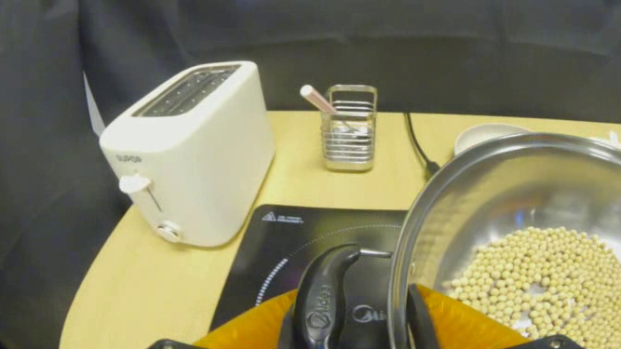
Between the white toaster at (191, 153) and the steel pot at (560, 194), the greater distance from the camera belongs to the white toaster.
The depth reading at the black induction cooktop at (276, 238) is 29.9 cm.
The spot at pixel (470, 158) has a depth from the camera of 17.9 cm.
